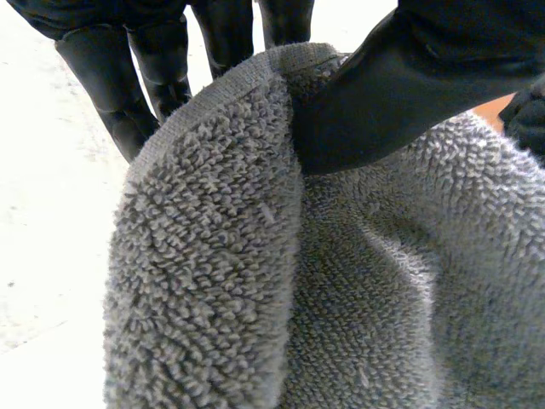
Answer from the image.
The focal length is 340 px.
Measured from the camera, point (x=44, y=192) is 552 millimeters away.
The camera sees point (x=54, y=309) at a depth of 568 millimeters.
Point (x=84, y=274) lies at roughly 592 millimeters from the camera.
